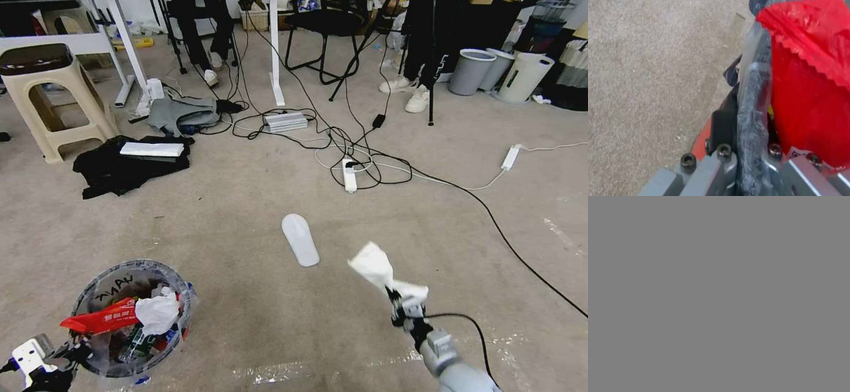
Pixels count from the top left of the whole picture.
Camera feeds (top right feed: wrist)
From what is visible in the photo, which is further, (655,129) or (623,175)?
(655,129)

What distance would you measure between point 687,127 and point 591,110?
0.697 ft

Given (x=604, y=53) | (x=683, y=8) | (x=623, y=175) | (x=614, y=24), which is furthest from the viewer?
(x=683, y=8)

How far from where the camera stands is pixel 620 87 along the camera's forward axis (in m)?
0.45

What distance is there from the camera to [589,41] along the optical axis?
47.7 cm

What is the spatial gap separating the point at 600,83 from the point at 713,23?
0.39 metres

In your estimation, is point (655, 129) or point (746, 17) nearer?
point (655, 129)

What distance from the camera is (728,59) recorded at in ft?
1.98

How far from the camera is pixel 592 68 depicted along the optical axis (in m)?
0.45

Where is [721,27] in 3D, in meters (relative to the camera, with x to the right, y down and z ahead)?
(0.009, -0.194, 0.668)

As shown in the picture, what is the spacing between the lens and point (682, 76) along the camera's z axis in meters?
0.52

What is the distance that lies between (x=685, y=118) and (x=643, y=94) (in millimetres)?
113

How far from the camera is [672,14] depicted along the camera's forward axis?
0.62m

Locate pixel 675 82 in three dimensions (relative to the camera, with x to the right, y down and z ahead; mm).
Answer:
(-117, -32, 499)

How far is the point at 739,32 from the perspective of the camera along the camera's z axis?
2.258 feet

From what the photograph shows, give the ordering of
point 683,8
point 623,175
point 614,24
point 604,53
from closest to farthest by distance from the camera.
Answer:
point 623,175, point 604,53, point 614,24, point 683,8

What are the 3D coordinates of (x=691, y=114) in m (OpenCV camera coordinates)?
(-0.070, 0.032, 0.471)

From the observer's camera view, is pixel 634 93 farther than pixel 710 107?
No

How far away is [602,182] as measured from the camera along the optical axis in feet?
1.13

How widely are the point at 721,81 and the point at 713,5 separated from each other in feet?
0.93

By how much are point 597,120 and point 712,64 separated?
32.2 cm

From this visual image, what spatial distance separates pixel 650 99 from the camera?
0.45m

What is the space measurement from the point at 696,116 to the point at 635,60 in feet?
0.67
